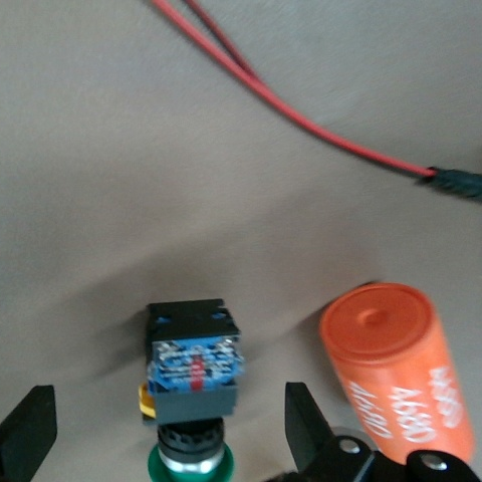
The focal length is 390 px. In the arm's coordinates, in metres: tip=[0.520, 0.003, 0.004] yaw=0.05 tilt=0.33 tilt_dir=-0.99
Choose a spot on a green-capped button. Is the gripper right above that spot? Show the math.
Green-capped button: at (192, 388)
Going straight down, the gripper lands at: (172, 392)
Gap right in the picture ~ 0.007 m
Gap up in the picture ~ 0.014 m
Picture right, in the arm's axes = (cos(yaw), sin(yaw)) = (cos(0.05), sin(0.05)) = (0.999, 0.050)
Picture up, in the arm's axes = (-sin(yaw), cos(yaw)) = (-0.050, 0.999)
Move = gap right * picture right + gap up * picture up = 0.007 * (0.999, 0.050) + 0.014 * (-0.050, 0.999) = (0.006, 0.014) m
Target = tip + move = (0.520, 0.003) + (0.006, 0.014) = (0.526, 0.017) m
Distance to move = sqrt(0.006**2 + 0.014**2) = 0.015 m
Lined up (within 0.02 m)? 0.015 < 0.02, so yes
